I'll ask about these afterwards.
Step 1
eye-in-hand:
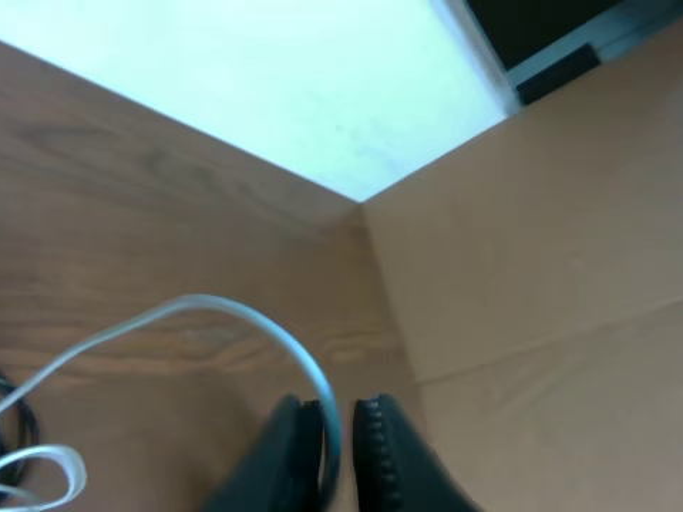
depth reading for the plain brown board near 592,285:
75.8 cm
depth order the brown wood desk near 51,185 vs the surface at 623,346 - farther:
the surface at 623,346
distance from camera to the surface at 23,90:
45.1 cm
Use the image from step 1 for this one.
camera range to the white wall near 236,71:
58.1 cm
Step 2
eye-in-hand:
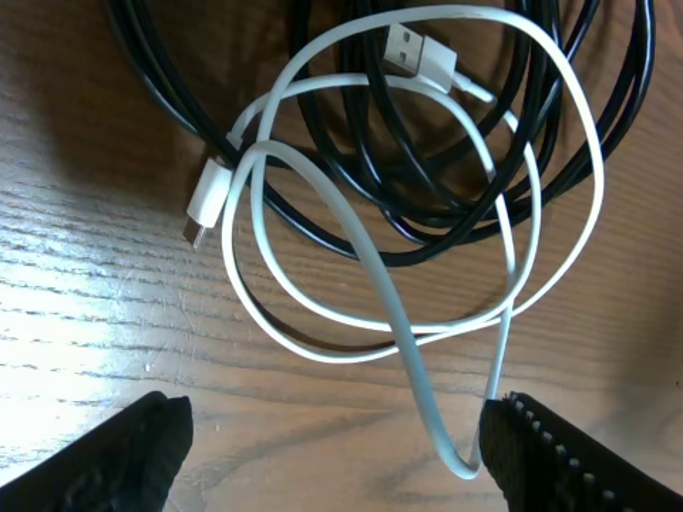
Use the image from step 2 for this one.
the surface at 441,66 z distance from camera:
13.9 cm
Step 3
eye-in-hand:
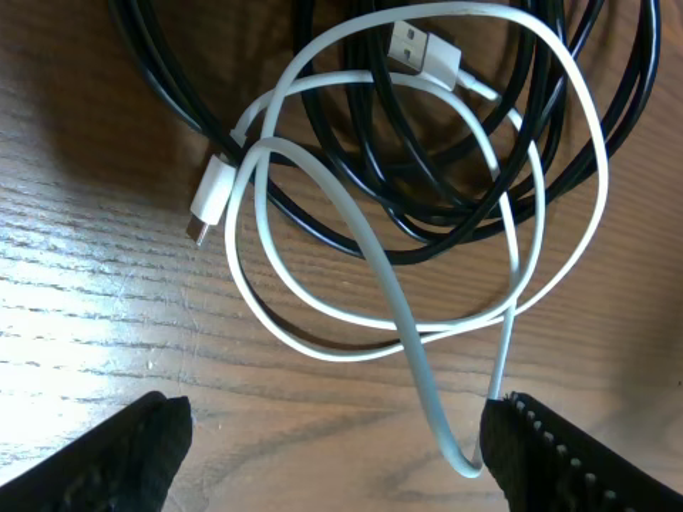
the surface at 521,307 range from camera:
19.7 cm
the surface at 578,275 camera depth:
21.7 cm
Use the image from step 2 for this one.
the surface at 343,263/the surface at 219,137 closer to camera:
the surface at 219,137
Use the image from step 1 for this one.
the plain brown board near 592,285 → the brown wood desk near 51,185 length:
77.0 cm
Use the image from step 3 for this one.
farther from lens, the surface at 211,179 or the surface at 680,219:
the surface at 680,219
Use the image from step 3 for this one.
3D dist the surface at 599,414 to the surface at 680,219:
12.7 cm
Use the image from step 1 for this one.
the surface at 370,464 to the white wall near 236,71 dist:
59.0 cm
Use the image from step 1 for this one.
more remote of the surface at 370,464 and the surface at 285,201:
the surface at 285,201
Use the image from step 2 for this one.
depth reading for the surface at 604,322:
24.4 cm
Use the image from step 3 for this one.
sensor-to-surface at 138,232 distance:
12.6 cm
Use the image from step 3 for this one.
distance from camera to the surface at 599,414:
28.2 cm
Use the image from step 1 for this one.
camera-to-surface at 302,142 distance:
76.8 cm
